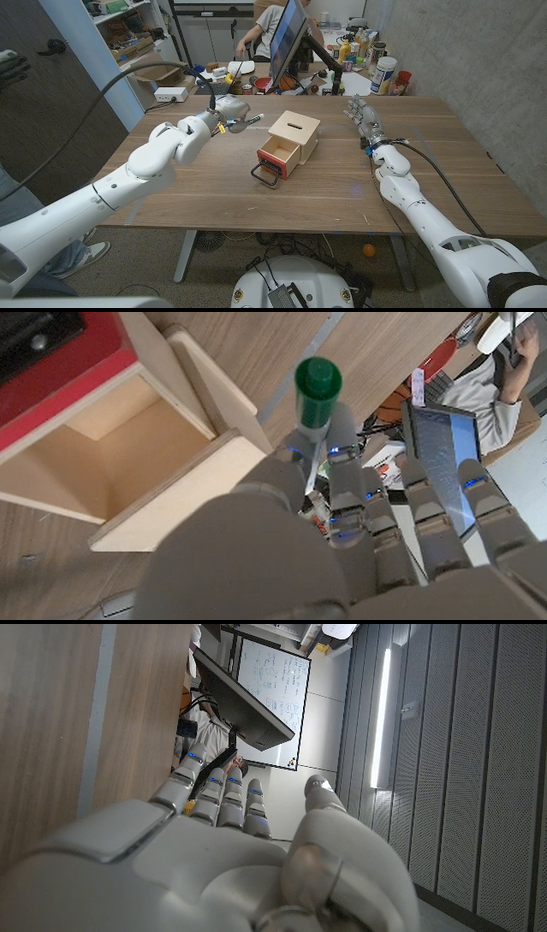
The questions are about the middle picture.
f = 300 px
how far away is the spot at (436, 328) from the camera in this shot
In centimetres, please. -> That's 46.9 centimetres.
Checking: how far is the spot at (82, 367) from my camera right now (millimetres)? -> The camera is 171 millimetres from the spot at (82, 367).
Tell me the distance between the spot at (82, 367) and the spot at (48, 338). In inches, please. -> They're about 1.1 inches apart.
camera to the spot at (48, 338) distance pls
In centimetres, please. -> Somewhere near 18.2 centimetres.
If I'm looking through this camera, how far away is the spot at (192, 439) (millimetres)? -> I'd say 276 millimetres.
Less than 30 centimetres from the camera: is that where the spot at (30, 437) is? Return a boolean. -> true
